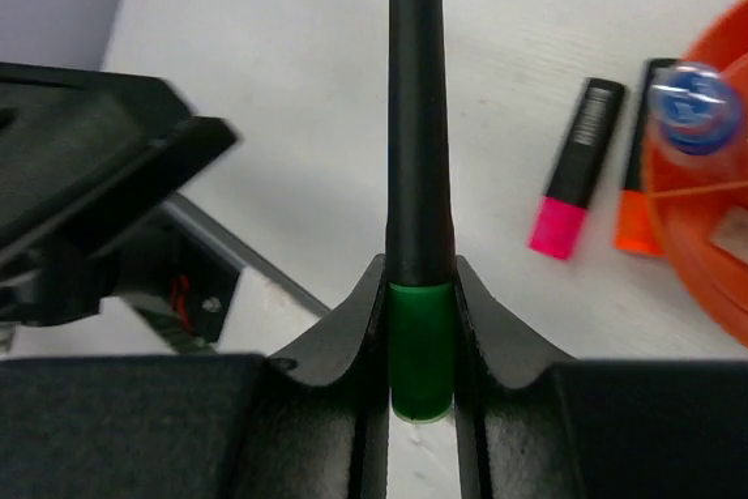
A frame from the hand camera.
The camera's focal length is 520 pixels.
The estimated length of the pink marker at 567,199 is 4.1 inches.
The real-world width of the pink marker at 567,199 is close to 0.9 inches.
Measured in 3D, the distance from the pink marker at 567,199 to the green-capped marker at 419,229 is 7.6 inches.
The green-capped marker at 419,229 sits 4.4 inches from the camera.
